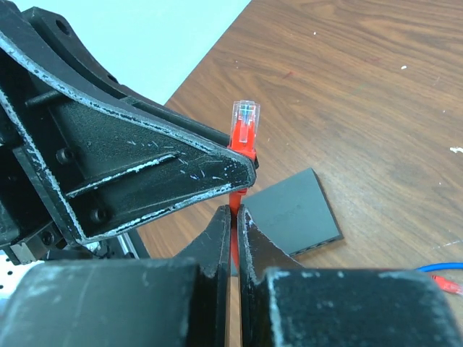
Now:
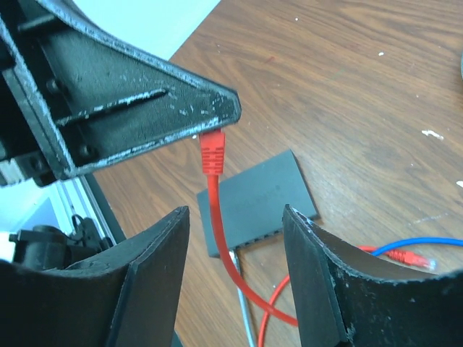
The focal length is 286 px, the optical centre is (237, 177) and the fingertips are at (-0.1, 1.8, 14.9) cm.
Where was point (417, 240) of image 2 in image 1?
[447, 265]
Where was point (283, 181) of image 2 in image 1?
[304, 200]
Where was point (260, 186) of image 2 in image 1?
[281, 205]
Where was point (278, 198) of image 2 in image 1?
[300, 217]
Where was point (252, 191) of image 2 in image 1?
[273, 210]
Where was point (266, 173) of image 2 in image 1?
[287, 191]
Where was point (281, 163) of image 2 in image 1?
[301, 182]
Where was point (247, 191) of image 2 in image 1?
[268, 210]
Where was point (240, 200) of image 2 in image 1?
[261, 219]
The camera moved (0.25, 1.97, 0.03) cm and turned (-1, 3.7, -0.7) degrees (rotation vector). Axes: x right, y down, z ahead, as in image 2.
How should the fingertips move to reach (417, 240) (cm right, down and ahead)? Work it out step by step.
Match in image 1: (447, 265)
Lens distortion: small
Corrected for the turn = (447, 265) rotated by (1, -3.7, 0.7) degrees = (418, 258)
Parallax in y = 258 − 240 = 18 px
Pixels from centre = 258 − 177 = 81 px
Depth = (focal length × move down − pixels from centre × move ahead) ÷ parallax = (286 × 1.97 − 81 × 0.03) ÷ 18 = (563.42 − 2.43) ÷ 18 = 560.99 ÷ 18 = 31.2 cm
Right of the camera ≈ 20.0 cm
Down from the camera ≈ 6.9 cm
Offset = (right, down, depth) − fingertips = (20.0, 6.9, 31.2) − (-0.1, 1.8, 14.9) = (20.1, 5.1, 16.3) cm
Between the fingers? no
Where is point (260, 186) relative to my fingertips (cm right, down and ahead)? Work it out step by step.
Match in image 1: (281, 205)
Lens distortion: small
Corrected for the turn = (281, 205) rotated by (1, -3.7, 0.7) degrees = (262, 200)
Parallax in y = 200 − 186 = 14 px
Pixels from centre = 200 − 177 = 23 px
Depth = (focal length × move down − pixels from centre × move ahead) ÷ parallax = (286 × 1.97 − 23 × 0.03) ÷ 14 = (563.42 − 0.69) ÷ 14 = 562.73 ÷ 14 = 40.2 cm
Right of the camera = (x − centre x) × depth ÷ focal length = (260 − 237) × 40.2 ÷ 286 = 3.2 cm
Down from the camera = (y − centre y) × depth ÷ focal length = (186 − 177) × 40.2 ÷ 286 = 1.3 cm
Offset = (right, down, depth) − fingertips = (3.2, 1.3, 40.2) − (-0.1, 1.8, 14.9) = (3.3, -0.5, 25.3) cm
Between the fingers? no
